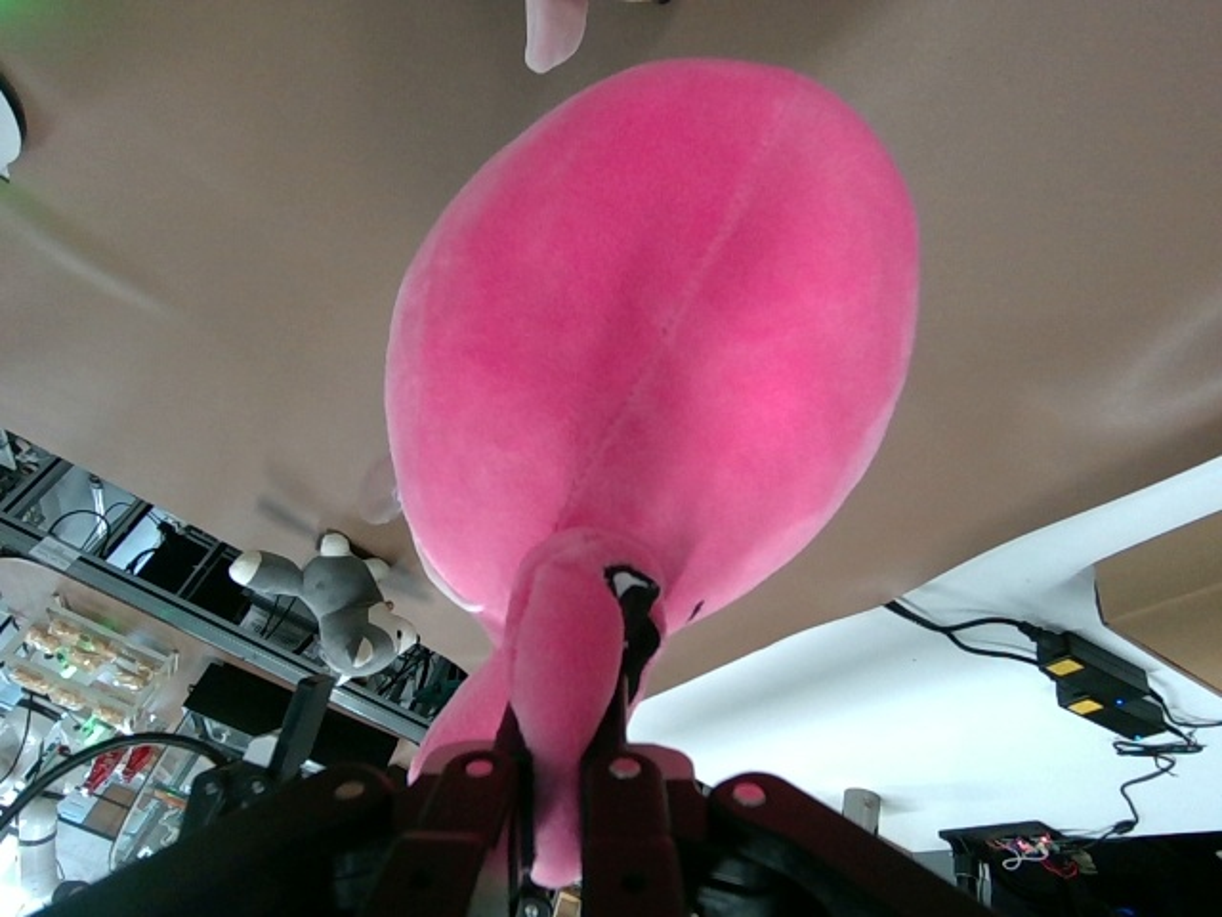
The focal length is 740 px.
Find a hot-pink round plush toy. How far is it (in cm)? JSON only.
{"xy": [655, 316], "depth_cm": 16.4}
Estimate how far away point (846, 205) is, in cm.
17.8
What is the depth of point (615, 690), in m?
0.14
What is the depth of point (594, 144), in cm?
17.4
